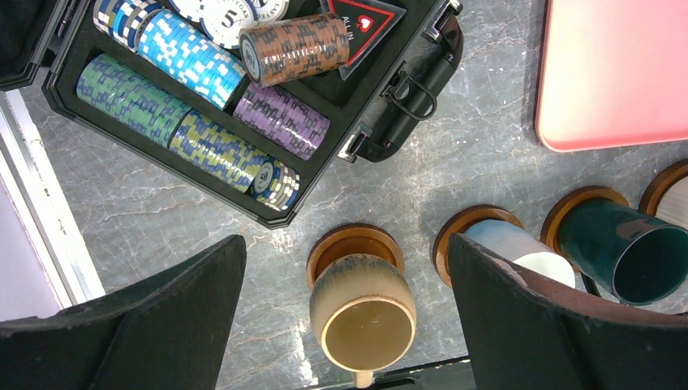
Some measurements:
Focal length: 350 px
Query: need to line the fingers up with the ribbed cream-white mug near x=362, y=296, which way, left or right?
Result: Hmm, right.
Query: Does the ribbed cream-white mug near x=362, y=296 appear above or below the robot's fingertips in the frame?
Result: In the frame, the ribbed cream-white mug near x=362, y=296 is below the robot's fingertips.
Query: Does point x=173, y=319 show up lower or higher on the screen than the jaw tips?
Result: Point x=173, y=319 is lower in the photo.
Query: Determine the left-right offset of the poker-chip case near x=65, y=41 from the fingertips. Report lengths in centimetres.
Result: Roughly 19.6 cm left.
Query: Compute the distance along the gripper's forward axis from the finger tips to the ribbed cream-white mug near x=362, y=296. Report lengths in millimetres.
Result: Around 42 mm forward.
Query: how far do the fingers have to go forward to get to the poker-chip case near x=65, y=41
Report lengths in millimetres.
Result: Around 159 mm forward.
